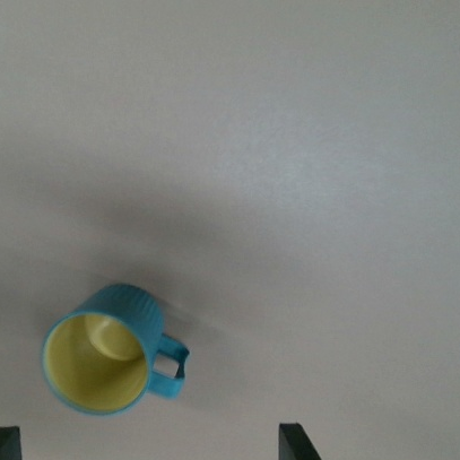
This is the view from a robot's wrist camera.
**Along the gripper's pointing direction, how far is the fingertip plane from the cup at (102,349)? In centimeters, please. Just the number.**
24.7

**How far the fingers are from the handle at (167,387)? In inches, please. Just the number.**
8.3

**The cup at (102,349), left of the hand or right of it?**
left

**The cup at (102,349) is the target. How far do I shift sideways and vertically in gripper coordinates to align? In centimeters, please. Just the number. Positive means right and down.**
-5.9, 4.1

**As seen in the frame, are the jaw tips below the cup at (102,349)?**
yes

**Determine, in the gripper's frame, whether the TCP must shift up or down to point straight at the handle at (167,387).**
down

